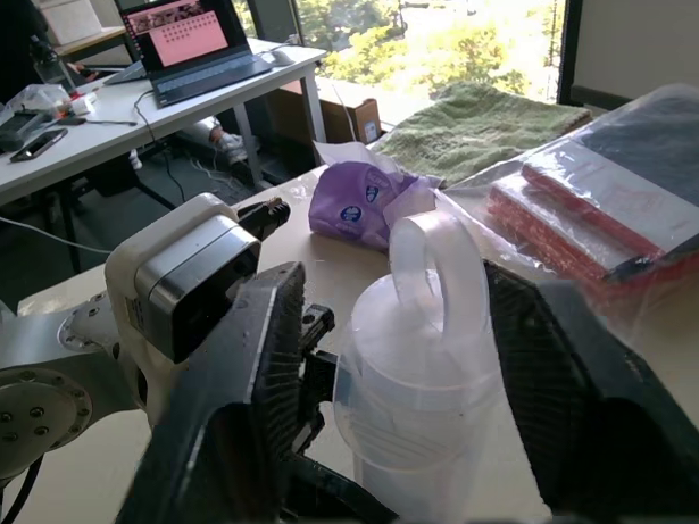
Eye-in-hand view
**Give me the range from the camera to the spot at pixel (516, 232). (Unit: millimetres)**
448 mm

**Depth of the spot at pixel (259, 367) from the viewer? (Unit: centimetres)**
6.5 cm

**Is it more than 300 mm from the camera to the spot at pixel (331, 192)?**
yes

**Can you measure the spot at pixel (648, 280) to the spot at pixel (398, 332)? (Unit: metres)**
0.334 m

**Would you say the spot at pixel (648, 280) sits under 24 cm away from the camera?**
no

